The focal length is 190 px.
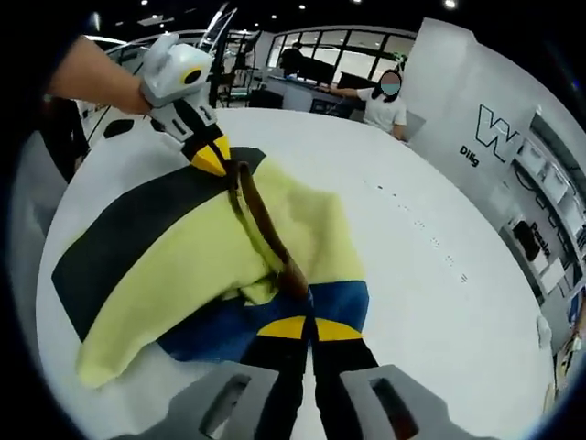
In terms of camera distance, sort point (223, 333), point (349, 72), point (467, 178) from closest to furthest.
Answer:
point (223, 333) < point (467, 178) < point (349, 72)

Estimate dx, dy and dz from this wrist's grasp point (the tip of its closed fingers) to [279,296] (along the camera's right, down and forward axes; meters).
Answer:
(-0.029, -0.007, 0.006)

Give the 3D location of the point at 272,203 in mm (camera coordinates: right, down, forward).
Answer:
(-35, -29, 207)

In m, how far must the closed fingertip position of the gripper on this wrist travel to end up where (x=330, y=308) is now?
0.009

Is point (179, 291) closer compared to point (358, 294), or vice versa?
point (179, 291)

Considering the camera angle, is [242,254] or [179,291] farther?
[242,254]

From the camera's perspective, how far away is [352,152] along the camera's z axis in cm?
43.9

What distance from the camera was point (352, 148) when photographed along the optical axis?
0.458 metres

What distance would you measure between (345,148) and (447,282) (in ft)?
1.221

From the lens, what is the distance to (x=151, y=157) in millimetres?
235

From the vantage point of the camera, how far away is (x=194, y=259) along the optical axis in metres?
0.126

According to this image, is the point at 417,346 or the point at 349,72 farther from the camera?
the point at 349,72

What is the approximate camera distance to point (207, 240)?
0.144 metres

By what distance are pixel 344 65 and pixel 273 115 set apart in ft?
13.199

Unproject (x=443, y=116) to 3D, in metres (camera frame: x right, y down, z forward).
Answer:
(1.638, -1.332, 1.547)

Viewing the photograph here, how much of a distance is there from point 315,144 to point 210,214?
321mm

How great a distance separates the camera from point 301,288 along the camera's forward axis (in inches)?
5.23

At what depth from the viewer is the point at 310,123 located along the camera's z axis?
1.756ft

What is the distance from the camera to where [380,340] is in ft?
0.473

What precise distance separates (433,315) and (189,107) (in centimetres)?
38.7

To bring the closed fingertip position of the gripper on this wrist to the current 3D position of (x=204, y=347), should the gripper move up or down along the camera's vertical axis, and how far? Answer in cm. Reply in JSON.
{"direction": "down", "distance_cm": 1.8}

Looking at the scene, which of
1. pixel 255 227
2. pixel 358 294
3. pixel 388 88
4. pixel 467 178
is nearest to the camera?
pixel 358 294

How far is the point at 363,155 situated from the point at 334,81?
158.69 inches

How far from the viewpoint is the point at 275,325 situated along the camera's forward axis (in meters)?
0.089

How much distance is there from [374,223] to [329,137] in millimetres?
317

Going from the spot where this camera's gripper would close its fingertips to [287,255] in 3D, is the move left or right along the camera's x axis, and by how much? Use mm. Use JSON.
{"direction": "left", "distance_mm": 24}

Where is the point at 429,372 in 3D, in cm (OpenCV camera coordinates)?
(12.6, 14.3, 12.3)
